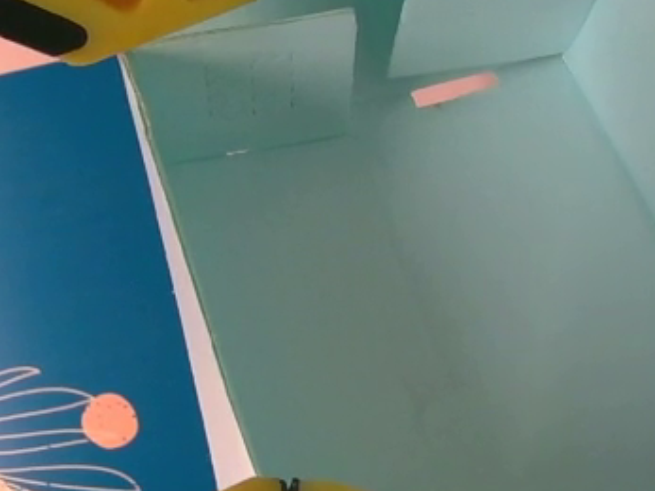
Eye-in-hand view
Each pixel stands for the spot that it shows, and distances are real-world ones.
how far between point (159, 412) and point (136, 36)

39.0 centimeters

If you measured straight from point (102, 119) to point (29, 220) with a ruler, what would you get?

7.8 centimeters

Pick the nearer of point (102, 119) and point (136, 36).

point (136, 36)

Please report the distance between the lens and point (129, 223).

46.3 centimeters

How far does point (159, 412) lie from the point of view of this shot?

47.2 centimeters

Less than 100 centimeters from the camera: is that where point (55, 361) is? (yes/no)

yes

